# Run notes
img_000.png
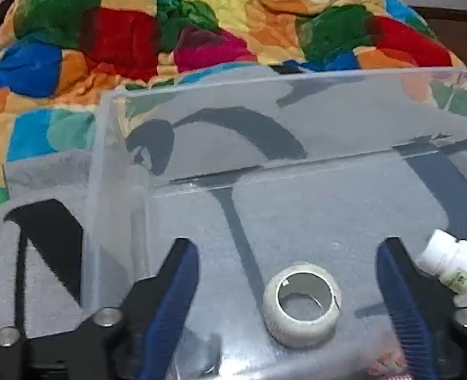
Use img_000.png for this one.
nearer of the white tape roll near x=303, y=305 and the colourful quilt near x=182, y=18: the white tape roll
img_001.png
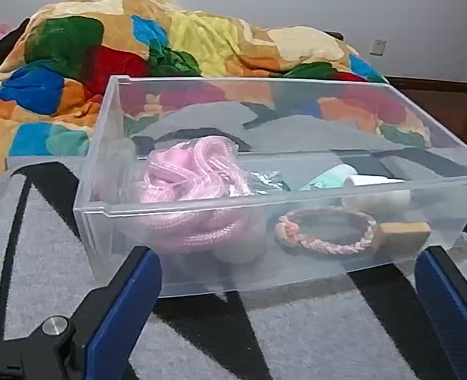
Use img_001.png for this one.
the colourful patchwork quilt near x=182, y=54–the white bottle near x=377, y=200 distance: 27.1 inches
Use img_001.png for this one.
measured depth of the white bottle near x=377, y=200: 7.4 inches
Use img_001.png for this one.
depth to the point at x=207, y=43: 31.5 inches
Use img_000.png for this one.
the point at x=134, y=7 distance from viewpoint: 21.8 inches
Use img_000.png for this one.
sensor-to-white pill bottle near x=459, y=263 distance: 6.7 inches
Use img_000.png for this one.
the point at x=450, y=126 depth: 10.3 inches
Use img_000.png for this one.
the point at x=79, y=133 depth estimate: 18.0 inches
